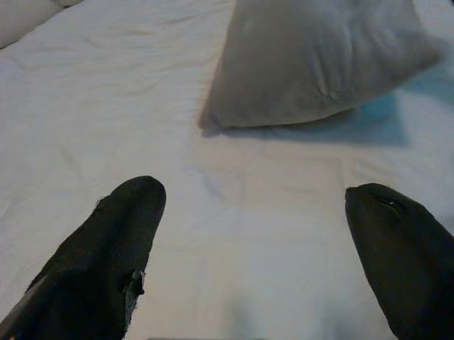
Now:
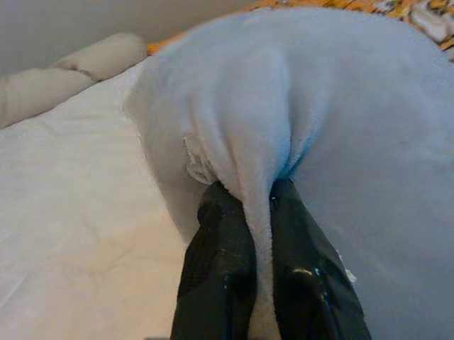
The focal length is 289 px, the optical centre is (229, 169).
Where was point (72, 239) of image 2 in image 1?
[34, 186]
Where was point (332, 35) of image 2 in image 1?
out of view
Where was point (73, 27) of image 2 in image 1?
out of view
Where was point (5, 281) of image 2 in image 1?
out of view
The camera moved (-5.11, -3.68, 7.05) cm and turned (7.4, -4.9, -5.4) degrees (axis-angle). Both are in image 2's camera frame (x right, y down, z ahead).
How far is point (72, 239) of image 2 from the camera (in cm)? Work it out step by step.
Match in image 1: (34, 186)
Lens distortion: small
Without the rotation = (34, 186) rotated by (-7.4, 4.9, 5.4) degrees = (64, 205)
Disparity in y = 205 − 239 = -34 px
Pixels from centre = 205 − 169 = 36 px
Depth = (focal length × move down − pixels from centre × move ahead) / disparity = (289 × (-3.68) − 36 × 7.05) / (-34) = (-1063.52 − 253.8) / (-34) = -1317.32 / (-34) = 38.7 cm
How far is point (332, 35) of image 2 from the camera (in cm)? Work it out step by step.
Match in image 1: out of view, so can't triangulate
Estimated depth ≈ 14.0 cm
